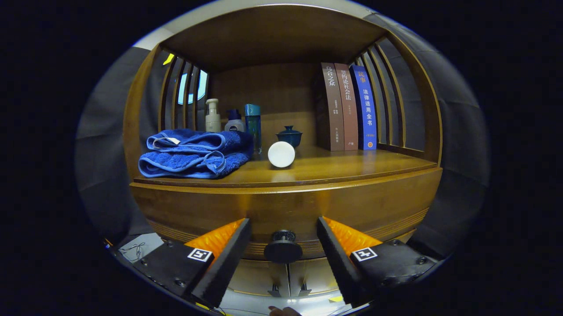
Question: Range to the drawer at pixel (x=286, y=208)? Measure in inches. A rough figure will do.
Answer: 5in.

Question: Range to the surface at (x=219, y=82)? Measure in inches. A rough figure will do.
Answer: 17in.

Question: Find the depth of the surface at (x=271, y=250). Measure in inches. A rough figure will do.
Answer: 4in.

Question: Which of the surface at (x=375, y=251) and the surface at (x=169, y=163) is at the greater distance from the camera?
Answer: The surface at (x=169, y=163).

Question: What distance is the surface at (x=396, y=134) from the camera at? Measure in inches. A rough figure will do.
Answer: 10in.

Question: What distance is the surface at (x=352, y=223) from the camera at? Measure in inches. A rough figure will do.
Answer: 5in.

